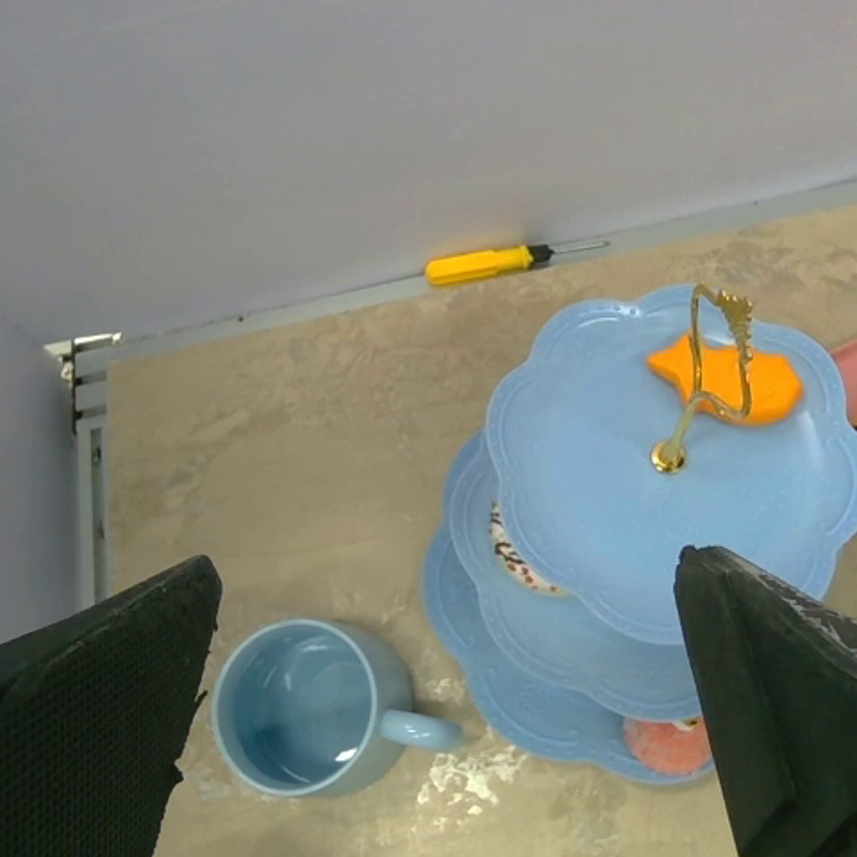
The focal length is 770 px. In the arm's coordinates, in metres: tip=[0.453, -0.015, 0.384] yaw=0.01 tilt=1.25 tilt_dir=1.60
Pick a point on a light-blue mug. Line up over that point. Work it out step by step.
Light-blue mug: pixel (316, 722)
Where the gripper would land: (520, 709)
Error right in the image ≈ -0.126 m
Error up in the image ≈ -0.006 m
Image right, in the arm's axes = (cos(yaw), sin(yaw)) = (cos(0.01), sin(0.01)) = (1.000, 0.010)
Image up, in the arm's axes = (-sin(yaw), cos(yaw)) = (-0.010, 1.000)
Move = error right × image right + error up × image up = -0.126 × (1.000, 0.010) + (-0.006) × (-0.010, 1.000) = (-0.126, -0.007) m
New position = tip + move = (0.453, -0.015) + (-0.126, -0.007) = (0.327, -0.022) m
Distance to move = √((-0.126)² + (-0.007)²) = 0.126 m
Lined up before the move (within 0.02 m)? 0.126 ≥ 0.02, so no
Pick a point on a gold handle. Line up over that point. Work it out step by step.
Gold handle: pixel (668, 456)
Where the gripper would land: (520, 709)
Error right in the image ≈ 0.069 m
Error up in the image ≈ 0.084 m
Image right, in the arm's axes = (cos(yaw), sin(yaw)) = (cos(0.01), sin(0.01)) = (1.000, 0.010)
Image up, in the arm's axes = (-sin(yaw), cos(yaw)) = (-0.010, 1.000)
Move = error right × image right + error up × image up = 0.069 × (1.000, 0.010) + 0.084 × (-0.010, 1.000) = (0.068, 0.085) m
New position = tip + move = (0.453, -0.015) + (0.068, 0.085) = (0.521, 0.070) m
Distance to move = √(0.068² + 0.085²) = 0.109 m
Lined up before the move (within 0.02 m)? 0.109 ≥ 0.02, so no
